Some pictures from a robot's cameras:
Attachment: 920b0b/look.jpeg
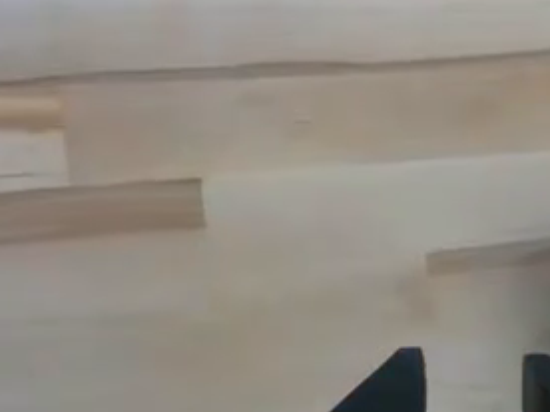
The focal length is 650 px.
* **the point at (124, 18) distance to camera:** 31.0cm.
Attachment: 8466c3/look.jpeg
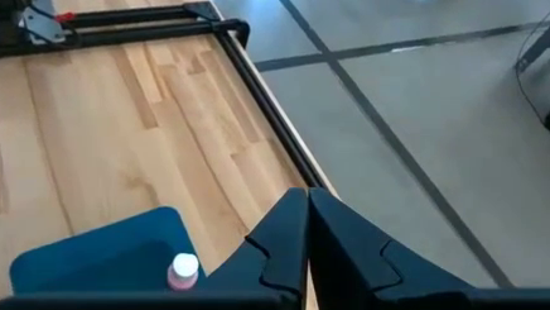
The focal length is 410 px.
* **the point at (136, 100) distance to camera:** 68.5cm.
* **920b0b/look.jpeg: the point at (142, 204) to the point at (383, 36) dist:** 13.6cm.
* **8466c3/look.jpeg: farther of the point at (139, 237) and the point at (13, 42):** The point at (13, 42).
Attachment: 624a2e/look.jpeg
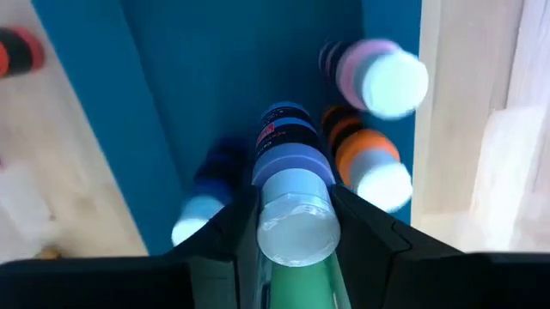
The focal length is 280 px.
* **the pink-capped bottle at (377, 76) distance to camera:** 11.5cm.
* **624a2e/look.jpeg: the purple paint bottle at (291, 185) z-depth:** 9.1cm.
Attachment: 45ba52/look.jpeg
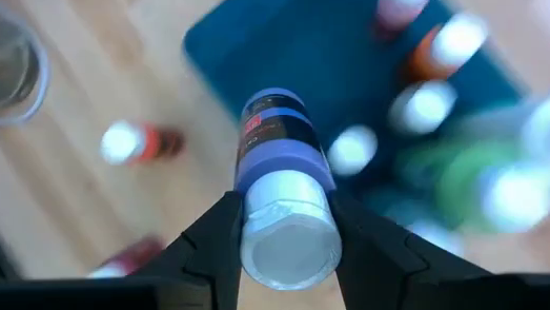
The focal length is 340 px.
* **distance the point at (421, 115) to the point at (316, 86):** 12.4cm.
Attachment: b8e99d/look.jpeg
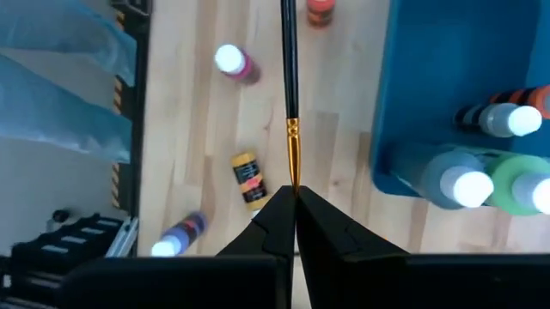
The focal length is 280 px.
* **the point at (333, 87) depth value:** 36.6cm.
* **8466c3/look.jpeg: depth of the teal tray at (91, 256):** 50.4cm.
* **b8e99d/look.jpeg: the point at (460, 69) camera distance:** 34.0cm.
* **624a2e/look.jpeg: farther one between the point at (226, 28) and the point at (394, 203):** The point at (226, 28).
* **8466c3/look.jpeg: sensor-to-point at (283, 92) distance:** 208.5cm.
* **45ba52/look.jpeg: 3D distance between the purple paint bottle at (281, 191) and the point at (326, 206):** 1.3cm.
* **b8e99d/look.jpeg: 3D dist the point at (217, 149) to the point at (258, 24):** 17.9cm.
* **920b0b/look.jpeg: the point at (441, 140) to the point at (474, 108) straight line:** 2.5cm.
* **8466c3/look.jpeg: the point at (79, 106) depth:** 64.4cm.
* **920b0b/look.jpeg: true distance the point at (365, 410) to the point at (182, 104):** 24.0cm.
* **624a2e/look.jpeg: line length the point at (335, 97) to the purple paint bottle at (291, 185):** 14.3cm.
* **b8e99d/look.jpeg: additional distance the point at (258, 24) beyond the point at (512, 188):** 15.9cm.
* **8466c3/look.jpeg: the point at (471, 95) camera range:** 254.2cm.
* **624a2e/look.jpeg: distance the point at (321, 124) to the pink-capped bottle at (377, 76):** 10.6cm.
